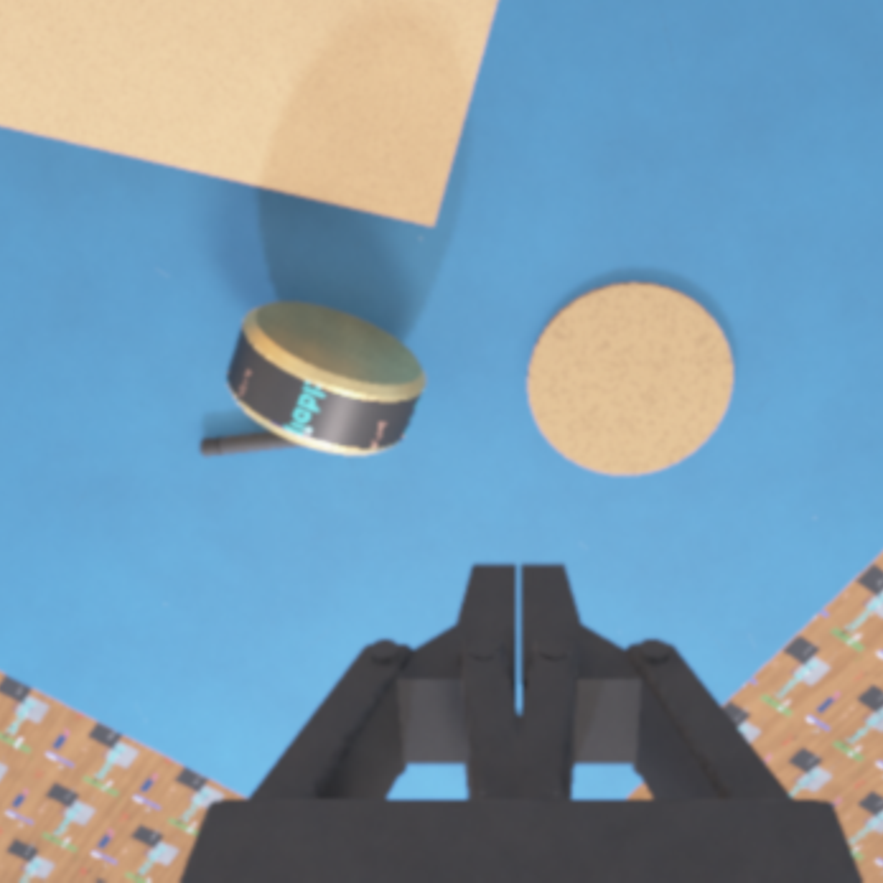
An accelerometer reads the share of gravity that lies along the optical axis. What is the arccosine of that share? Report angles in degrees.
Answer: 25 deg.
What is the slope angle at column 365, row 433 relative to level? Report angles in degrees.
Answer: 36 deg.
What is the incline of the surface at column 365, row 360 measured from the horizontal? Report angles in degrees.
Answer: 90 deg.
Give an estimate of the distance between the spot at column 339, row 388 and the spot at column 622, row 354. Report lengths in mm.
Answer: 149 millimeters.
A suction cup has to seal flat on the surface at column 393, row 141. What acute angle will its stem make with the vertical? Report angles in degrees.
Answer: 18 deg.
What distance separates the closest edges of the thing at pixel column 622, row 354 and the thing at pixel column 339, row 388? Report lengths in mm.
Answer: 56 millimeters.
